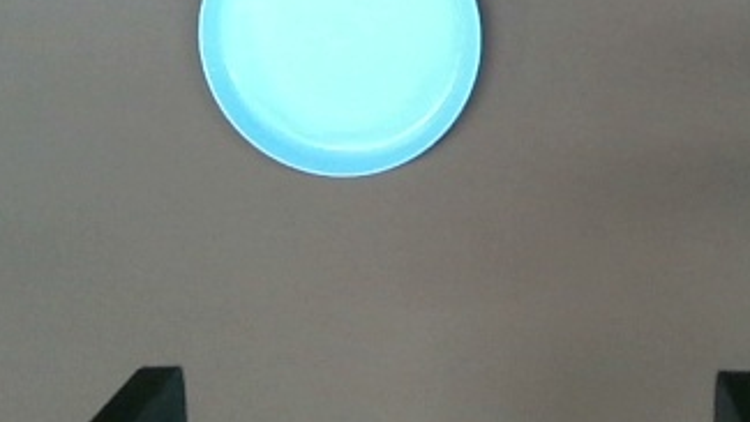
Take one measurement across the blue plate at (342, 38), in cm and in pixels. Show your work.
Physical span ≈ 18.6 cm
Opposite edges: (199, 36), (478, 36)
Span in pixels = 478 - 199 = 279 px
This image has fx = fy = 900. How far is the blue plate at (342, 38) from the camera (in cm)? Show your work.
Depth = focal length × physical span / span in pixels = 900 × 18.6 / 279 = 60.0 cm
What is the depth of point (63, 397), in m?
0.646
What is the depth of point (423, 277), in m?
0.631
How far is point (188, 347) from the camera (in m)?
0.639
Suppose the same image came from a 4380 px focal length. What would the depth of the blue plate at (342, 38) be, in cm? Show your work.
Depth = focal length × physical span / span in pixels = 4380 × 18.6 / 279 = 292.0 cm
